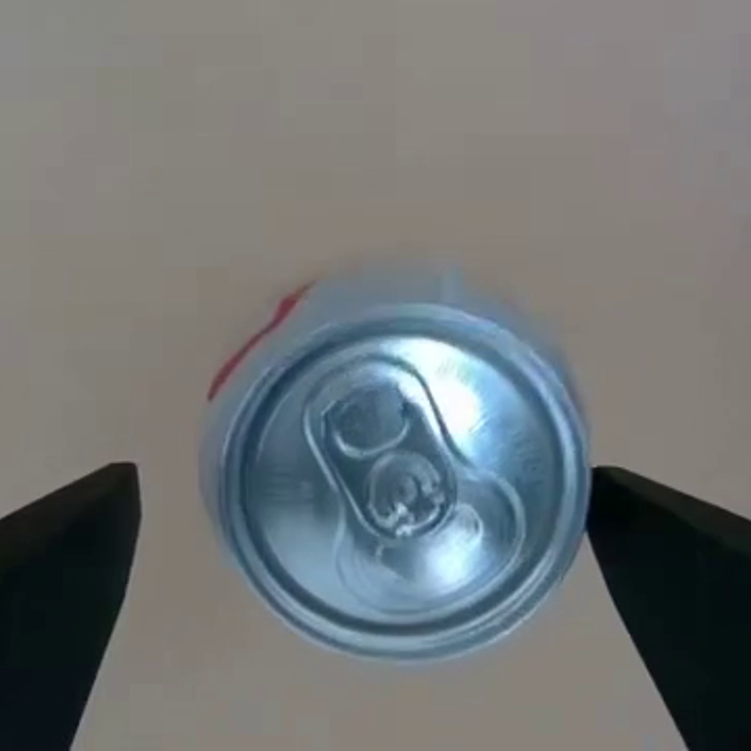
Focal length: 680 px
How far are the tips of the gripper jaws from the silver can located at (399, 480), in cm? 1.2 cm
